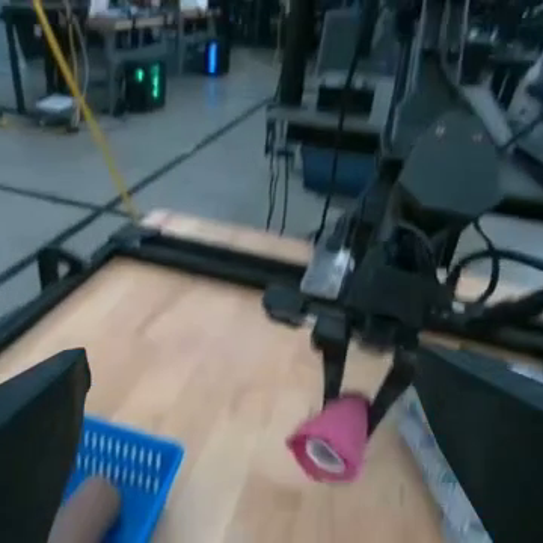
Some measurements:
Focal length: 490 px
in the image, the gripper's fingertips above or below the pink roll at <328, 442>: above
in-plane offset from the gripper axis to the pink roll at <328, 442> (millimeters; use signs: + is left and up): -64, -146
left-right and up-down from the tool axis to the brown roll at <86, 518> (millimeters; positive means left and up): +95, -215
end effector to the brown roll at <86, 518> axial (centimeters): 16.1
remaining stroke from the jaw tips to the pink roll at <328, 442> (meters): 0.155
